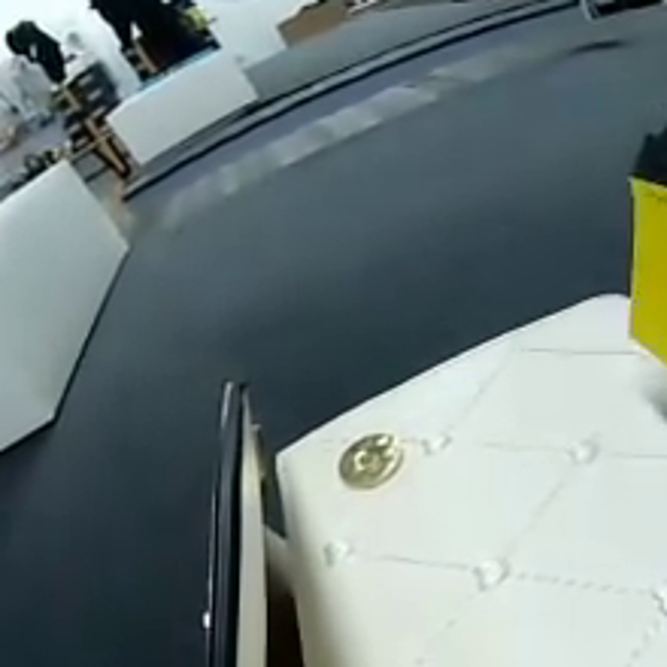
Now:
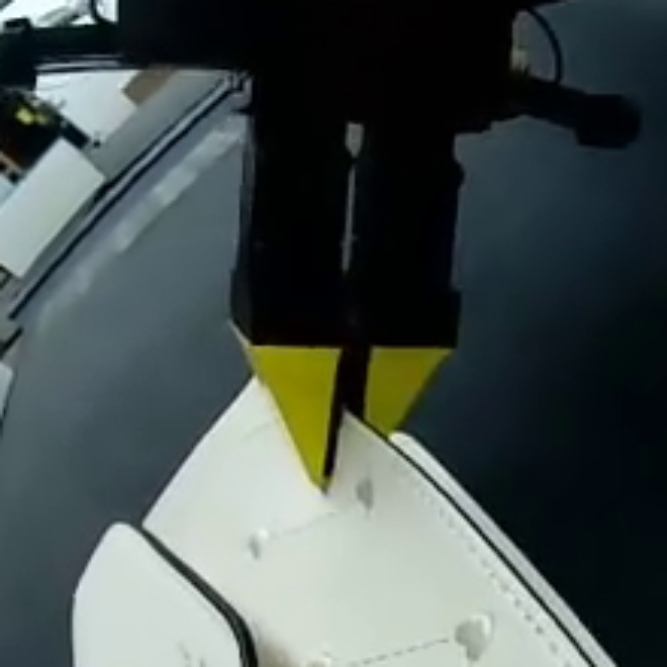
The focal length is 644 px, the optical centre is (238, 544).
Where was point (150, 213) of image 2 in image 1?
[318, 140]
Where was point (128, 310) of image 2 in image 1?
[288, 222]
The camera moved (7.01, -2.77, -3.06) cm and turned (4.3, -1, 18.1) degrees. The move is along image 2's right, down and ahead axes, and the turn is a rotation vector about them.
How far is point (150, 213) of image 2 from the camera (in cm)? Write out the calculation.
Same point in image 1: (318, 140)
Lens distortion: too large to triangulate
Depth by eye ≈ 73.8 cm
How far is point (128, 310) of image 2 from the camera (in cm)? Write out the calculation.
Same point in image 1: (288, 222)
Lens distortion: too large to triangulate
Depth by eye ≈ 56.2 cm
